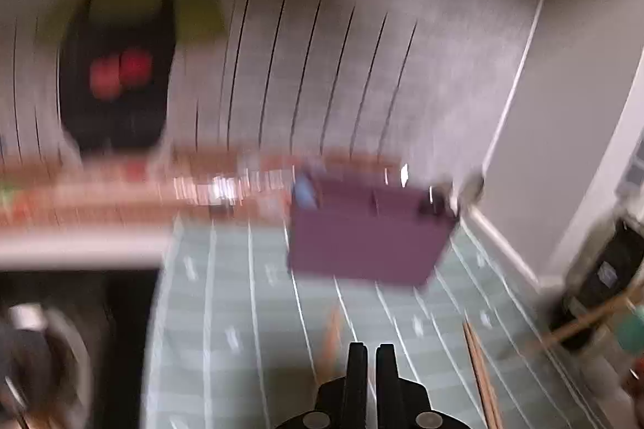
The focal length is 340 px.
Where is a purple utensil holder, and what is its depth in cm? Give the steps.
Pixel: (364, 230)
Opposite edges: (290, 220), (448, 240)
Size in the image = sqrt((448 - 290)^2 + (240 - 220)^2) = 159 px
Actual size ≈ 17.6 cm
Distance from the camera = focal length * actual size / size in the image = 340 * 17.6 / 159 = 37.6 cm
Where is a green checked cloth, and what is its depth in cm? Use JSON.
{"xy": [238, 329], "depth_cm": 31.4}
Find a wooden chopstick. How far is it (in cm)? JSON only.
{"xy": [487, 395], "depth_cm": 31.8}
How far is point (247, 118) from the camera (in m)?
0.37
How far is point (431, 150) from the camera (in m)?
0.47
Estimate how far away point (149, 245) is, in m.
0.37
